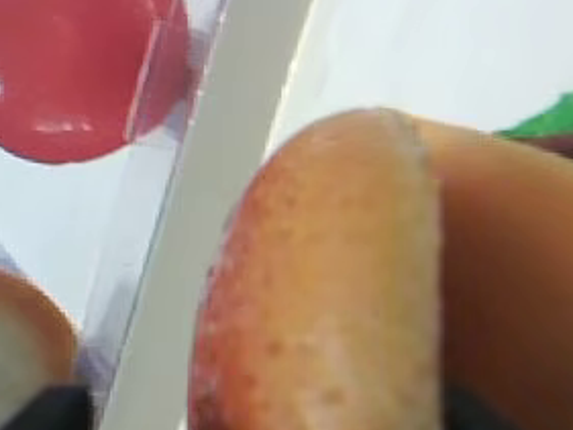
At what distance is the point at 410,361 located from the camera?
103 mm

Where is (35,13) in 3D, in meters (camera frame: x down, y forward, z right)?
(-0.063, 0.309, -0.078)

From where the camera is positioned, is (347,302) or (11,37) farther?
(11,37)

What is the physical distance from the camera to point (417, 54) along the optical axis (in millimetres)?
259

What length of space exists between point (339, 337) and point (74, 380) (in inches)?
10.17

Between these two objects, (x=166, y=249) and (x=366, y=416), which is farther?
(x=166, y=249)

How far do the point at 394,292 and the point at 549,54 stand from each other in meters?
0.135

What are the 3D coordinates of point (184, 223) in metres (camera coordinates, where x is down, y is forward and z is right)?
(0.003, 0.307, -0.032)

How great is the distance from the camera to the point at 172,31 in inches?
12.19

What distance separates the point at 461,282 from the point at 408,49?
0.124 metres

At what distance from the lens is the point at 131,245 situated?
0.317 meters

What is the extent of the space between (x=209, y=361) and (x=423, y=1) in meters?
0.169

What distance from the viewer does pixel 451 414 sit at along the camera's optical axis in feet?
0.357

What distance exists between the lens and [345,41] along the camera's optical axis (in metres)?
0.282

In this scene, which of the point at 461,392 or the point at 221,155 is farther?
the point at 221,155

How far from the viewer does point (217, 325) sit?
0.372 ft

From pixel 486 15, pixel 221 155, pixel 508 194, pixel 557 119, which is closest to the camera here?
pixel 508 194

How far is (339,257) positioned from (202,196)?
0.201m

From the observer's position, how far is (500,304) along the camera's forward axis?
0.144m

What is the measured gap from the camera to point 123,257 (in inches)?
12.61

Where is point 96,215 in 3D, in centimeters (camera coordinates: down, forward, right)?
(0.0, 39.7, -7.6)

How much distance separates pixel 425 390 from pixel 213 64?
205 millimetres

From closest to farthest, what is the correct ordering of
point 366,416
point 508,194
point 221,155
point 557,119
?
point 366,416 → point 508,194 → point 557,119 → point 221,155
